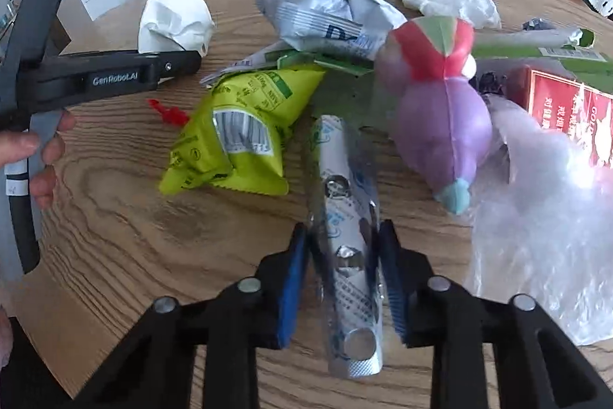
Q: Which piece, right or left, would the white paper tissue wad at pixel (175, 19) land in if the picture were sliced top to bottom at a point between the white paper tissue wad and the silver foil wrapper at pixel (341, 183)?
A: left
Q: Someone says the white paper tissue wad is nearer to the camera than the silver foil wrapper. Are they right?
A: no
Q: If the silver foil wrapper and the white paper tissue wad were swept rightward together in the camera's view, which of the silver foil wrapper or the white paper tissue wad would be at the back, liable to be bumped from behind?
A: the white paper tissue wad
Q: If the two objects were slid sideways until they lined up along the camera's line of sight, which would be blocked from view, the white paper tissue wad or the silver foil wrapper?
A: the white paper tissue wad
